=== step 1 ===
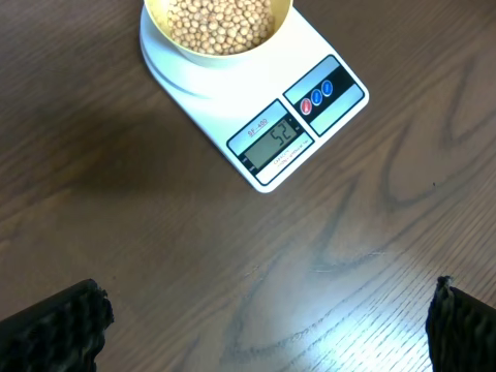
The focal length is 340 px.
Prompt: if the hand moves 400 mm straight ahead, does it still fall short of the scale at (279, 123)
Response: no

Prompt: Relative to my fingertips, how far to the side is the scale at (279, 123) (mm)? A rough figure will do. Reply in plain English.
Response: The side-to-side move that centers the gripper on the scale at (279, 123) is 9 mm right.

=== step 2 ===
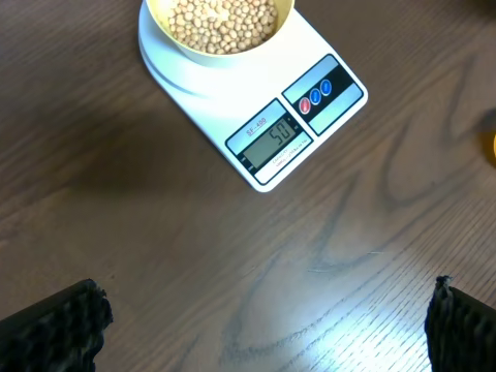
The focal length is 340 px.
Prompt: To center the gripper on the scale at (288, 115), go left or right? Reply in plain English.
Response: Relative to my fingers, the scale at (288, 115) is on my right.

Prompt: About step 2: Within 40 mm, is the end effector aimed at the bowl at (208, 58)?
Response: no

